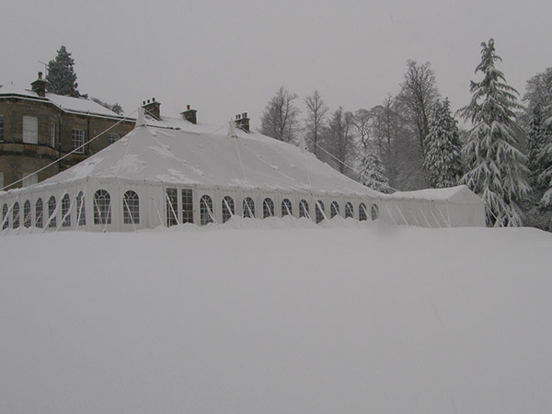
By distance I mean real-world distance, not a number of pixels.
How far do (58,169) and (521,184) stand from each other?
24.8 m

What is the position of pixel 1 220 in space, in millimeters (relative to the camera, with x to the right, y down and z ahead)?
(-10332, 503, 17622)

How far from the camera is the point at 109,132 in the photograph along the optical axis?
26.2m

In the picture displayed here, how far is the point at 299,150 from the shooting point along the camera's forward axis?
954 inches

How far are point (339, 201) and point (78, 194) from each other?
33.2 ft

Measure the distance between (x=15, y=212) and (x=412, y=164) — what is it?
89.4 ft

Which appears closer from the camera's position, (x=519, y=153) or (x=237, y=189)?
(x=237, y=189)

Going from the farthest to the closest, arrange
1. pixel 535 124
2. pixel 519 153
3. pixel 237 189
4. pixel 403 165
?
1. pixel 403 165
2. pixel 535 124
3. pixel 519 153
4. pixel 237 189

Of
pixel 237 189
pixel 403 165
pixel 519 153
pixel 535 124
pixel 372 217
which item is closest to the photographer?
pixel 237 189

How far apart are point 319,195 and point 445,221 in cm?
744

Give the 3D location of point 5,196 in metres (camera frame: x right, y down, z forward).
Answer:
(-9.69, -0.38, 16.75)

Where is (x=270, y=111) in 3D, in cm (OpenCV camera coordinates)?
(-47, -811, 3889)

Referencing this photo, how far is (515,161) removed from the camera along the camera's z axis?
82.5 feet

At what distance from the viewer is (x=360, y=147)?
39.0 meters

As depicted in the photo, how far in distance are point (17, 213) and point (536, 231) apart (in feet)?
71.2

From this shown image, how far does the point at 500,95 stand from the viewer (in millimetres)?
25947

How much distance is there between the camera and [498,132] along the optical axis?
25522 millimetres

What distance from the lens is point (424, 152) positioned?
32.5 m

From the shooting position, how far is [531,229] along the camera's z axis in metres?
20.5

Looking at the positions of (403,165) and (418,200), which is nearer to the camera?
(418,200)

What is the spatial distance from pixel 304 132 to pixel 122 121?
56.2ft

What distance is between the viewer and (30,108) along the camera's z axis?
22.1 m
